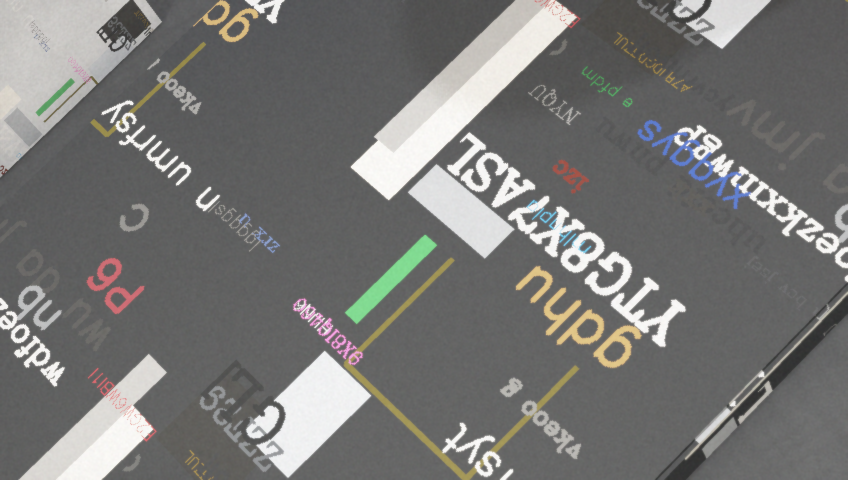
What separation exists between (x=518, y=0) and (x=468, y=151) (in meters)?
0.040

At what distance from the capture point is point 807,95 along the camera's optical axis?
1.305ft

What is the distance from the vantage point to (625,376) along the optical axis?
0.381m

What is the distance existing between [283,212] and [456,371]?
0.195 ft

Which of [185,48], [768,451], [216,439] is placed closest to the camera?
[768,451]

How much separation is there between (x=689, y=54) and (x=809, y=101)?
29 mm

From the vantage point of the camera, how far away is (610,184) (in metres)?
0.402

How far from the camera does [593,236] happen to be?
39.8cm

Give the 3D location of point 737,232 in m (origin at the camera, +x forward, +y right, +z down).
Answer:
(0.388, 0.064, -0.002)

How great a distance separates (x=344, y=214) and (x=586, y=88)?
6.0 cm

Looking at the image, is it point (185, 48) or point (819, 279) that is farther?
point (185, 48)

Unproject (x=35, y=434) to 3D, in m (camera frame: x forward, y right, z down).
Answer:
(0.417, -0.085, 0.042)

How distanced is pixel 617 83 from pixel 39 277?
138 mm

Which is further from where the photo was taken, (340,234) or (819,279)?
(340,234)

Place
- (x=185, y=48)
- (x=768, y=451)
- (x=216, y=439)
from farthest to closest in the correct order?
(x=185, y=48)
(x=216, y=439)
(x=768, y=451)

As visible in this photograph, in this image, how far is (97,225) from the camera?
43.8 centimetres

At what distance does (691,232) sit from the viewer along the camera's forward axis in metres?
0.391

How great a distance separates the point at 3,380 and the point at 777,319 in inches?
6.75

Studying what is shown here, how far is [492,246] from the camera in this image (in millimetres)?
404

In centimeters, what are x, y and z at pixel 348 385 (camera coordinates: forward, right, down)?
(39.9, -1.6, 3.0)

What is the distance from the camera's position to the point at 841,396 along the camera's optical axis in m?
0.375

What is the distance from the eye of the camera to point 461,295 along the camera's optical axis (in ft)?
1.314

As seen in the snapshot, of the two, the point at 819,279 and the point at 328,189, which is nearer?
the point at 819,279
